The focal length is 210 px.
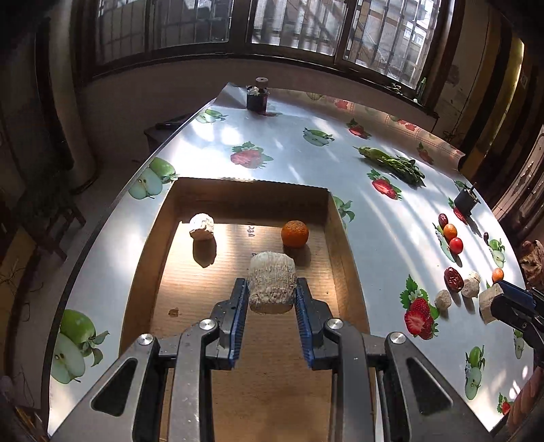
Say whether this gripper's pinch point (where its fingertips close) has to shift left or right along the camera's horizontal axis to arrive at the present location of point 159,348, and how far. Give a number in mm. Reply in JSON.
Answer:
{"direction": "left", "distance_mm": 45}

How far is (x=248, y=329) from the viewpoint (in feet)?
0.577

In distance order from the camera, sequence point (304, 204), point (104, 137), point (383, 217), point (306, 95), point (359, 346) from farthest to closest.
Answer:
point (104, 137)
point (306, 95)
point (383, 217)
point (304, 204)
point (359, 346)

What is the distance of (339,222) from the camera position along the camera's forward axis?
0.762 ft

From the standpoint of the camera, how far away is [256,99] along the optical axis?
1.553 ft

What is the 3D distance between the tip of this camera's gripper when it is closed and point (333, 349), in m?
0.067

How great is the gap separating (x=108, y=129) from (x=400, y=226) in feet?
6.200

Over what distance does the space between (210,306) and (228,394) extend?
8.7 cm

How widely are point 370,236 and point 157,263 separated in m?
0.273

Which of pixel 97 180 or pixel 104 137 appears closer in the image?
pixel 104 137

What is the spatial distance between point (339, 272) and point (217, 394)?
17.4 cm

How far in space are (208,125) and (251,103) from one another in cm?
16.1

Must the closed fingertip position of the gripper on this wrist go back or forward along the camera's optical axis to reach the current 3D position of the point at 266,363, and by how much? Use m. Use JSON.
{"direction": "forward", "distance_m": 0.027}

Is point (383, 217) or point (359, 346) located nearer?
point (359, 346)

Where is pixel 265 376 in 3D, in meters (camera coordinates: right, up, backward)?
(-0.005, -0.129, -0.151)

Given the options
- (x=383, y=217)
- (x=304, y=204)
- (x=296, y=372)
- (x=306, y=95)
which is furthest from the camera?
(x=306, y=95)

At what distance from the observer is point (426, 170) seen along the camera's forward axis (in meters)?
0.467

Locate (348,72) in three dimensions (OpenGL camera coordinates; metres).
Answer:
(0.443, 0.904, -0.893)

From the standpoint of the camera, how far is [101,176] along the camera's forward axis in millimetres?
1314

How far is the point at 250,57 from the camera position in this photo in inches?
33.98

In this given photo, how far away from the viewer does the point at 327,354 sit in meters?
0.067

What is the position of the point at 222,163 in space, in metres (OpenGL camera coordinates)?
(-0.082, 0.111, -0.333)

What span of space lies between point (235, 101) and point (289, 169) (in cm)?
32.9

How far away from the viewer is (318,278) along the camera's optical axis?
0.221 m

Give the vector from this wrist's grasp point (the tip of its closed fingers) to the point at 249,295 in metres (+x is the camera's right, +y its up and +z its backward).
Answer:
(-0.012, -0.002, 0.021)

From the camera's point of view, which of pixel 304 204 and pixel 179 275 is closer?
pixel 179 275

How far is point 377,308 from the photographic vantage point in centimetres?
20.6
